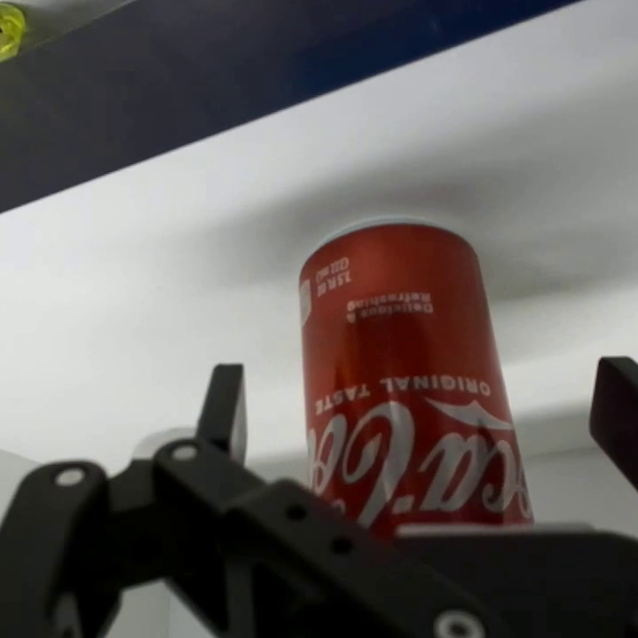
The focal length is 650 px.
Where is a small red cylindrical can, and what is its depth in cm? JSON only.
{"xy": [411, 436], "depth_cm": 15.5}
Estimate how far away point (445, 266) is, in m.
0.184
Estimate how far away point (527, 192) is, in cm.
18.0
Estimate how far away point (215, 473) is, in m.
0.110
